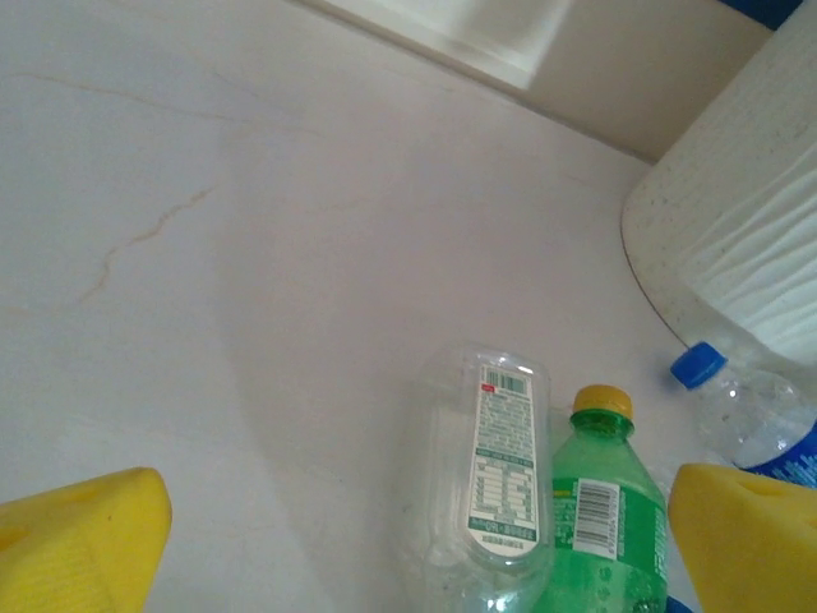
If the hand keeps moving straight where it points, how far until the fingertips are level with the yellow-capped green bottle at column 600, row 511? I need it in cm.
Depth-wise, along the approach, the yellow-capped green bottle at column 600, row 511 lies in front of the fingers by 8.3 cm.
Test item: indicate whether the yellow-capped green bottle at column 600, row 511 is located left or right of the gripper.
Compared with the jaws, the yellow-capped green bottle at column 600, row 511 is off to the right.
